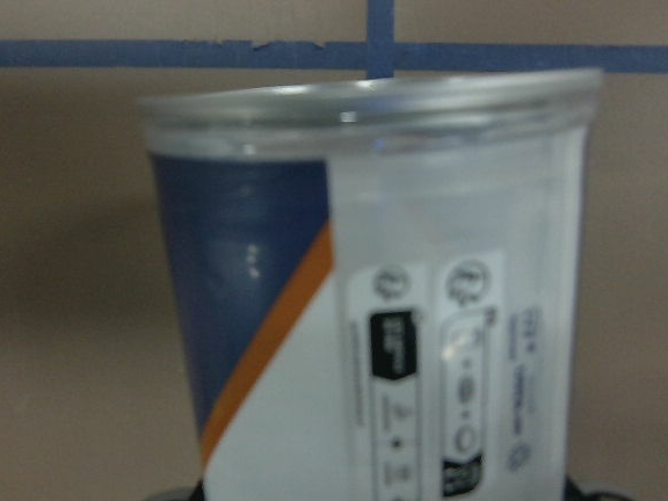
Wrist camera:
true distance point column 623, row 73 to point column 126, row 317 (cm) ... 19.6
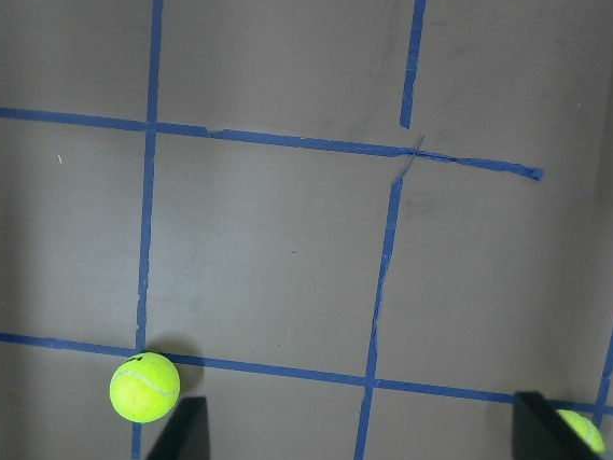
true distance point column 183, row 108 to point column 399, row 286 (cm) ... 27.3
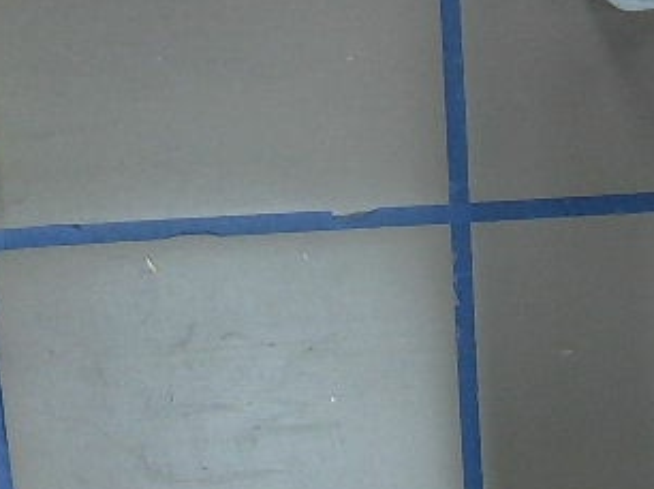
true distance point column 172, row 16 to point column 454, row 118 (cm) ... 14.2
